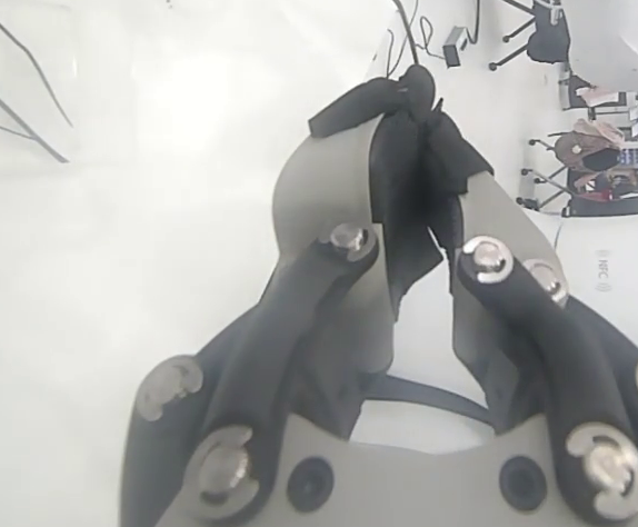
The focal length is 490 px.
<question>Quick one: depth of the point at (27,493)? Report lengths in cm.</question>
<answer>31.8 centimetres</answer>
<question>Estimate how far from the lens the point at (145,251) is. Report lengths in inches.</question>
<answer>13.7 inches</answer>
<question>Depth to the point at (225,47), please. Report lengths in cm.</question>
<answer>36.9 centimetres</answer>
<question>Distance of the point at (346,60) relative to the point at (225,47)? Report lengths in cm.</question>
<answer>17.0 centimetres</answer>
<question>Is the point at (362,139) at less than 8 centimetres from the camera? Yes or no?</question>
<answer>no</answer>
